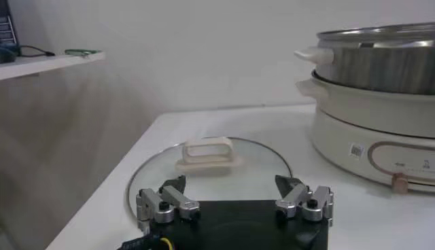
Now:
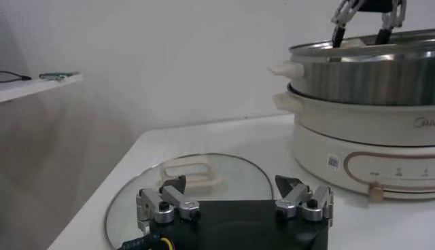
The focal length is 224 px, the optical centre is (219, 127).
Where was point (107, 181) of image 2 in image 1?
[126, 158]
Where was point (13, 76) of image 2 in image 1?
[38, 51]
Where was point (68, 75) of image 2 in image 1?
[92, 52]
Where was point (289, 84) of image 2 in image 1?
[314, 71]
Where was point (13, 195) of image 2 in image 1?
[34, 168]
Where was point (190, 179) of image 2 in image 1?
[210, 159]
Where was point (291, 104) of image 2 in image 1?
[316, 90]
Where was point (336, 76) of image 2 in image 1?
[369, 62]
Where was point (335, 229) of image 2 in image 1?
[355, 216]
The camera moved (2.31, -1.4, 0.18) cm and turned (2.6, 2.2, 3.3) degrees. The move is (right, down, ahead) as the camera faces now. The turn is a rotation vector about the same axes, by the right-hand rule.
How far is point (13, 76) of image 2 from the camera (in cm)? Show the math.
Match in image 1: (38, 51)
Lens distortion: small
With the camera's turn undone = (38, 51) rotated by (-2.6, -2.2, -3.3) degrees = (22, 71)
Disparity in x = 22 - 13 = 9 px, too small to triangulate
Estimated depth ≈ 63.2 cm
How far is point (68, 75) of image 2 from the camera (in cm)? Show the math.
Match in image 1: (92, 52)
Lens distortion: small
With the camera's turn undone = (92, 52) rotated by (-2.6, -2.2, -3.3) degrees = (78, 69)
Disparity in x = 78 - 68 = 10 px
Pixels from centre = 78 - 219 = -141 px
Depth = (focal length × move right - pixels from centre × move ahead) / disparity = (224 × 2.31 - (-141) × 0.18) / 10 = (517.44 - (-25.38)) / 10 = 542.82 / 10 = 54.3 cm
